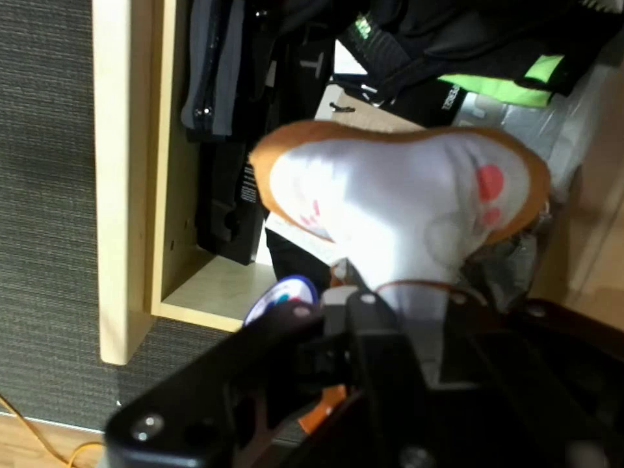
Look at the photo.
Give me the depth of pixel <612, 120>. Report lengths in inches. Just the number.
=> 5.8
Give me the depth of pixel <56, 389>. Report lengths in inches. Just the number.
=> 50.6
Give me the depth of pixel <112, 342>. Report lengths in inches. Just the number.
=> 12.5
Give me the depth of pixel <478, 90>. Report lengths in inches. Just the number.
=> 12.4
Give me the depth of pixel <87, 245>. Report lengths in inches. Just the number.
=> 42.8
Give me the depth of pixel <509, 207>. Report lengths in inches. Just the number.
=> 5.8
